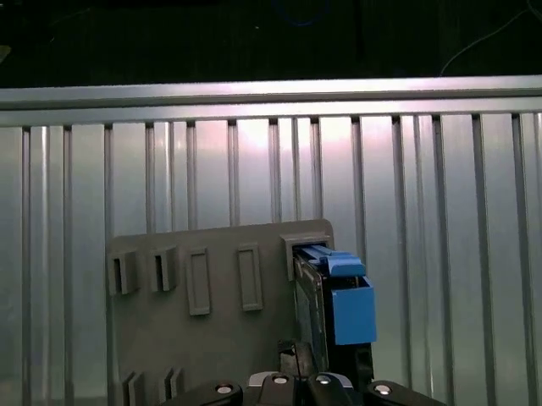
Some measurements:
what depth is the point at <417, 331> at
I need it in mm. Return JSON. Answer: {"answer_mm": 317}
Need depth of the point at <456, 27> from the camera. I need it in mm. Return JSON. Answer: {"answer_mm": 1146}
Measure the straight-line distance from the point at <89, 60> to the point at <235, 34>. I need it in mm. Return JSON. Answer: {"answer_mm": 509}
